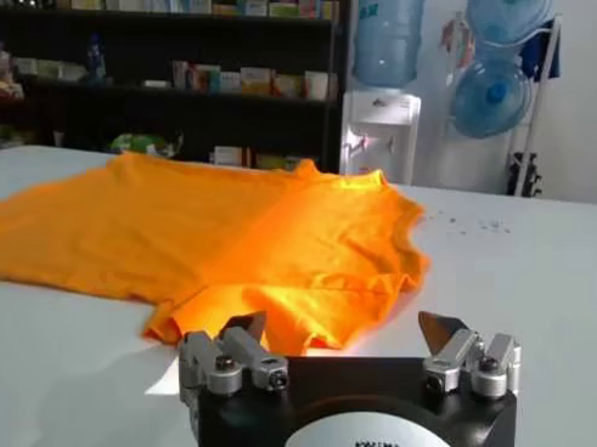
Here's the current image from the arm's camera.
distance camera to the spot at x=428, y=140 ... 1.76 metres
the spot at x=343, y=236 range from camera ... 0.47 metres
the spot at x=248, y=109 camera depth ... 2.01 metres
direct distance the spot at x=343, y=236–the spot at x=103, y=105 ... 2.17 metres
the spot at x=484, y=289 distance from viewpoint ... 0.36 metres
the spot at x=310, y=39 depth value ... 1.82 metres
more distant of the spot at x=103, y=105 / the spot at x=480, y=142 ... the spot at x=103, y=105
distance the spot at x=428, y=140 to the spot at x=248, y=109 ... 0.89 metres
